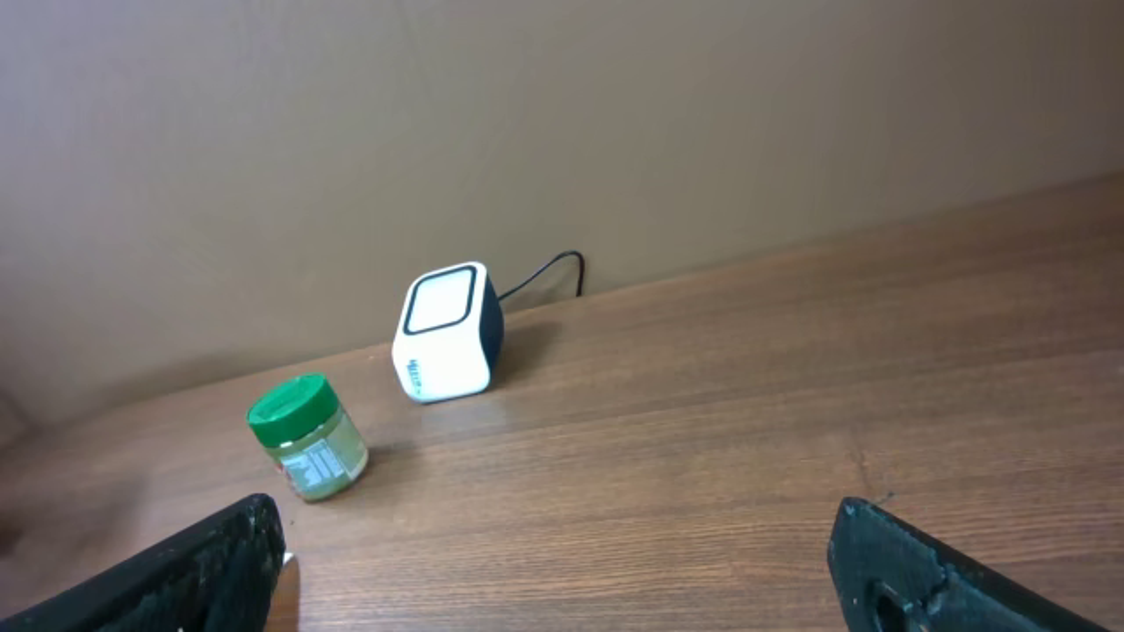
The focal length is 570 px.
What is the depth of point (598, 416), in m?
0.44
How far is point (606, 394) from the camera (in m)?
0.46
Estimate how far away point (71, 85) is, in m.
0.62
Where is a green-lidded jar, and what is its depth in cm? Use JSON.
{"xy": [302, 427], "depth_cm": 42.8}
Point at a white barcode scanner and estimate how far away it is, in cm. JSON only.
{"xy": [450, 323], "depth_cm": 52.3}
